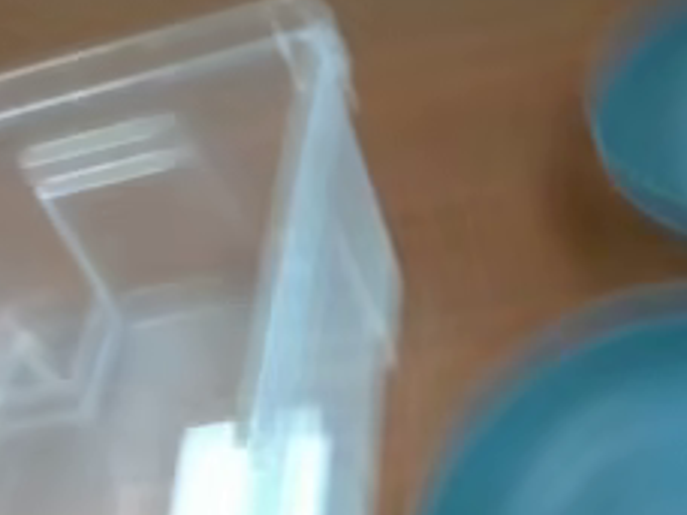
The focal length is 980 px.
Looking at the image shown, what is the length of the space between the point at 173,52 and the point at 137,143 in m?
0.052

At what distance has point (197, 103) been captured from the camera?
0.474 metres

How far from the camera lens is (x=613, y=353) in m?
0.368

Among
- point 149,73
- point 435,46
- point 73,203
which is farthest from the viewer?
point 435,46

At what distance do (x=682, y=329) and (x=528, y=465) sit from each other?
0.079m

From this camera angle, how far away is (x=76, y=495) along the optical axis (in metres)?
0.477

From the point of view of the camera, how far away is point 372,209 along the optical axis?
458 millimetres

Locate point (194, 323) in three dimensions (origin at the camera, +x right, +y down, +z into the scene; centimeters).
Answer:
(-7.7, 3.6, 53.1)

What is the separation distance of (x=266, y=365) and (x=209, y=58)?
0.203m

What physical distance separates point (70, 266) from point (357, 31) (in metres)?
0.228

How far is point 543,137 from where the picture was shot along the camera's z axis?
54.1 centimetres

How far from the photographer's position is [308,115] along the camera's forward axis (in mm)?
393

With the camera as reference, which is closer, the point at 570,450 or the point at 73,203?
the point at 570,450

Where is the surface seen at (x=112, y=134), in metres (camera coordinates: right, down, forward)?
(-0.109, -0.058, 0.492)

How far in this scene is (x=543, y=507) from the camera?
1.199 feet

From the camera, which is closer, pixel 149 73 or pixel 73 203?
pixel 149 73

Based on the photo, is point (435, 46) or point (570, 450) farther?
point (435, 46)

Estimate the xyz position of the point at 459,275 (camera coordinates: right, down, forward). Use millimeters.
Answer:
(59, 10, 490)

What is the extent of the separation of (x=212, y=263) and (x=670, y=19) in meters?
0.269

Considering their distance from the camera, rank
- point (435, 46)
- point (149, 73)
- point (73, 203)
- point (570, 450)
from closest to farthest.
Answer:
point (570, 450) < point (149, 73) < point (73, 203) < point (435, 46)

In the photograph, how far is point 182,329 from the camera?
0.532m

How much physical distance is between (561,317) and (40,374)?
0.287 meters

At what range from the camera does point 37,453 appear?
507mm
